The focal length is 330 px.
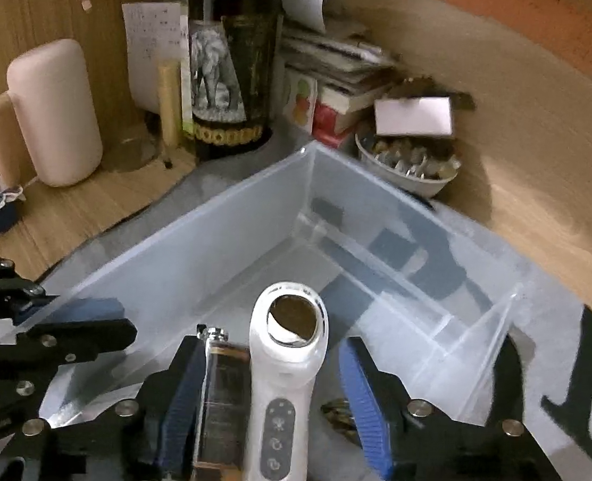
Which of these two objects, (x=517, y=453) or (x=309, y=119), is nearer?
(x=517, y=453)

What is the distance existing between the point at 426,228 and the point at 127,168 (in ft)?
0.981

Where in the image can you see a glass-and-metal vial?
(218, 407)

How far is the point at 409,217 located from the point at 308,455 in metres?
0.148

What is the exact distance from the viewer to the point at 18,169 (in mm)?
240

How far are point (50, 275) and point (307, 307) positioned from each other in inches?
7.86

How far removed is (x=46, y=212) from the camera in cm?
26.1

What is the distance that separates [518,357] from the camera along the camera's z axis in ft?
0.671

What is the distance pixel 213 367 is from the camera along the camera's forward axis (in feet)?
0.509

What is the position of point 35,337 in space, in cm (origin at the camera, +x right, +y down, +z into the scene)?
(-10.7, 3.8, 10.0)

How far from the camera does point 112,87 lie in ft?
1.055

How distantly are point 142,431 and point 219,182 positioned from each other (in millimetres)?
236

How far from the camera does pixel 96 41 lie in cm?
26.6

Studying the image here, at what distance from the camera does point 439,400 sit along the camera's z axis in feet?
0.587

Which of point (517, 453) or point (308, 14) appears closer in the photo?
point (517, 453)

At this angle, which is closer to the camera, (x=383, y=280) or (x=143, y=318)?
(x=143, y=318)

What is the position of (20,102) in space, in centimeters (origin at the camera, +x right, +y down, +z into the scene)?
(-24.4, -13.3, 20.0)

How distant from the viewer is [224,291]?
21.4cm
